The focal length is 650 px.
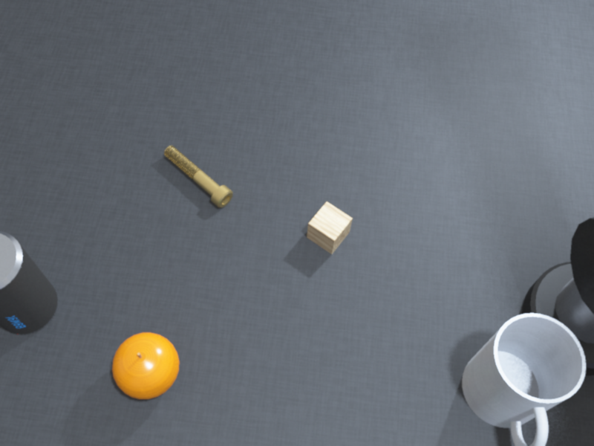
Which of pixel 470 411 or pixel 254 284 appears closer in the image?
pixel 470 411

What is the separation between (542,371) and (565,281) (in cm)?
10.4

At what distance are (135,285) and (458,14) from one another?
591 mm

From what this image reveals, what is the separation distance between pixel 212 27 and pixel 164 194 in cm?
27.2

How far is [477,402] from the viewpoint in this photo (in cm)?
65.6

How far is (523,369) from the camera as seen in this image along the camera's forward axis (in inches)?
27.36

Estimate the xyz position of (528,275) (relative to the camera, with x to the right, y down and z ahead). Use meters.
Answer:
(0.265, 0.060, 0.751)

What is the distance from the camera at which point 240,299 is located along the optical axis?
0.726 meters

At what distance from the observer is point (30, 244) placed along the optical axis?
0.749 meters

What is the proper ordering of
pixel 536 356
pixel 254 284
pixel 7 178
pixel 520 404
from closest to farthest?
1. pixel 520 404
2. pixel 536 356
3. pixel 254 284
4. pixel 7 178

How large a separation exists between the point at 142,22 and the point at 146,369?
51.2 centimetres

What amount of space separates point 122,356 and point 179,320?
90 mm

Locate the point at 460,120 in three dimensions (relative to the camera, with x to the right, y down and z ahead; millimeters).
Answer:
(213, -134, 851)

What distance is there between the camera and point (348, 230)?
757mm

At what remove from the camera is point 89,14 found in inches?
36.09

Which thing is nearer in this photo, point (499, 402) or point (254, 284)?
point (499, 402)

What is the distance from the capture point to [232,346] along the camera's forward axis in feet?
2.299

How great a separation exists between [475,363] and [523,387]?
7.8cm

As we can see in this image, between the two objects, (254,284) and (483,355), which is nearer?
(483,355)

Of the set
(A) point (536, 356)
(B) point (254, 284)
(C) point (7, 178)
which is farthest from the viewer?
(C) point (7, 178)

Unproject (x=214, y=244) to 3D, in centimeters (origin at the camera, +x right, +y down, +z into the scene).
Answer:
(-9.5, 2.5, 75.6)

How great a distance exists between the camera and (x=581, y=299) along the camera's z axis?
641mm

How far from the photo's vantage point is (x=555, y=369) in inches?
25.40
